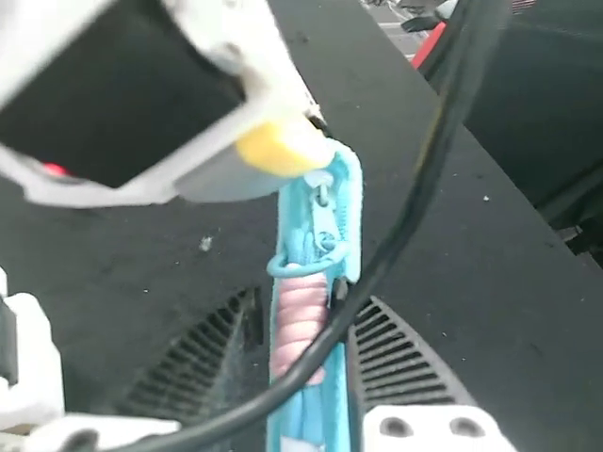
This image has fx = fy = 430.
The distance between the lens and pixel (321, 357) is 4.2 inches.
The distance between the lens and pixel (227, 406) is 3.5 inches.
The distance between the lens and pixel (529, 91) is 26.5 inches.
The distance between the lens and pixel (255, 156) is 3.8 inches.
